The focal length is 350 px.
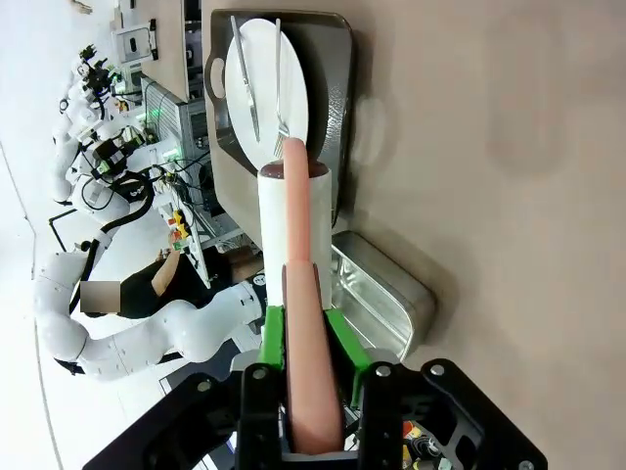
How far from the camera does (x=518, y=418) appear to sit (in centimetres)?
33.3

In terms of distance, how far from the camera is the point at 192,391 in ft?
0.314

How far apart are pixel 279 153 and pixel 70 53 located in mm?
3558

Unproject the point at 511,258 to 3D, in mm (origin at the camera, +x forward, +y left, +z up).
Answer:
(294, -183, -17)

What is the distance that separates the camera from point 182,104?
1.574 meters

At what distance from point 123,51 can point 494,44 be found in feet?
6.770

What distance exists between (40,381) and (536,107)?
12.766ft

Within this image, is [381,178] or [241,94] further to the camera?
[241,94]

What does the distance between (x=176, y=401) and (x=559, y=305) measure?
12.27 inches

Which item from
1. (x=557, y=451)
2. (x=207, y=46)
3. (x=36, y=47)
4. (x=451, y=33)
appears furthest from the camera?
(x=36, y=47)

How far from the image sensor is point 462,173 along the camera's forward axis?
30.9 cm

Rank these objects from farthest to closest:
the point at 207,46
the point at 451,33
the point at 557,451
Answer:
the point at 207,46
the point at 557,451
the point at 451,33

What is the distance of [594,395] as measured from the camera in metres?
0.242

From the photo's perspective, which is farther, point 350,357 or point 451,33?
point 451,33

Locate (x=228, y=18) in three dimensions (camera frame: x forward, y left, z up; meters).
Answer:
(0.529, 0.151, 0.394)

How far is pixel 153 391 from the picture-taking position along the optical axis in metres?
2.793

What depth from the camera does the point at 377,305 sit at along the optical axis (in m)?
0.492

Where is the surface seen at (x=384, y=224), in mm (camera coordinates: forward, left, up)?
(426, -86, 20)

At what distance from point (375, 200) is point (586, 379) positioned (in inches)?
12.33

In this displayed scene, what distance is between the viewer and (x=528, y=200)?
0.260 metres

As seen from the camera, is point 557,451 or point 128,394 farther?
point 128,394

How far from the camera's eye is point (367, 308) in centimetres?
50.8

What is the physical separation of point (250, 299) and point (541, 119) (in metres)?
0.795
